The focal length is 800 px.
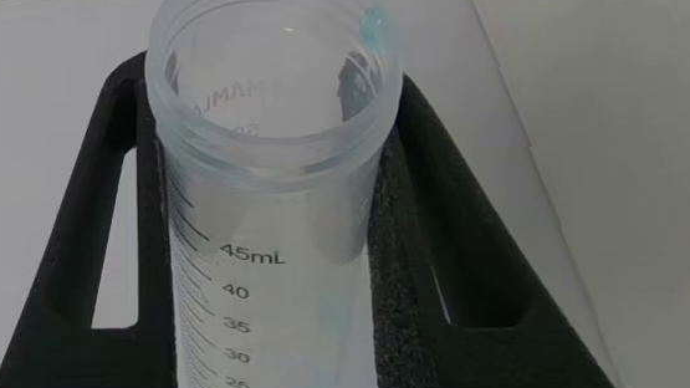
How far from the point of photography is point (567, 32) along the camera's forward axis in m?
0.402

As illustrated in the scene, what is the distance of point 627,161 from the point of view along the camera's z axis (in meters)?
0.383

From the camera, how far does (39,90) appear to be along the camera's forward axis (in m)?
0.367

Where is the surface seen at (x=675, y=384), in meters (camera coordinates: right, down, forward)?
(0.137, 0.080, 0.383)

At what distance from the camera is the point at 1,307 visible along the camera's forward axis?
32.8cm

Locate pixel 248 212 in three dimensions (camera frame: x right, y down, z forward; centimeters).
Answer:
(-1.3, 0.2, 10.6)

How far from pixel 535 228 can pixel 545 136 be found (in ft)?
0.153

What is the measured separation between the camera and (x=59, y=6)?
385 mm

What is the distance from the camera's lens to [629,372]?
1.346 ft

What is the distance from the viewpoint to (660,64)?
0.351m

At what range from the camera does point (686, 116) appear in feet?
1.130

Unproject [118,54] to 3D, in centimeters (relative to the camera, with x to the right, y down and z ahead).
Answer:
(-11.3, -6.9, 38.5)

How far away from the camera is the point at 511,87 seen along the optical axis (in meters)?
0.444
